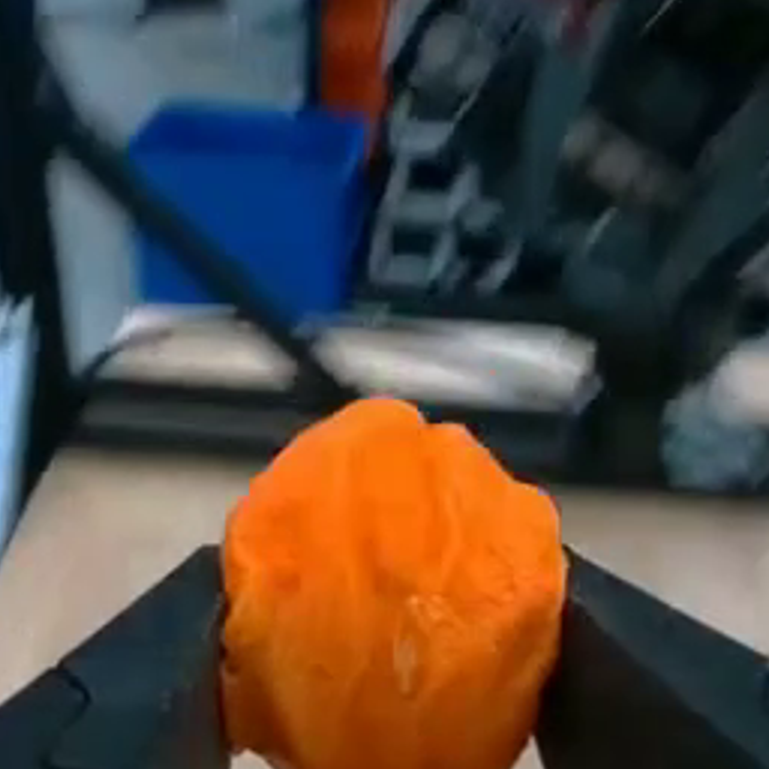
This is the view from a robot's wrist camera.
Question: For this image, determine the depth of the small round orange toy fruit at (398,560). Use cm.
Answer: Around 8.5 centimetres

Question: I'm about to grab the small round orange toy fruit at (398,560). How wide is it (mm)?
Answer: Around 34 millimetres

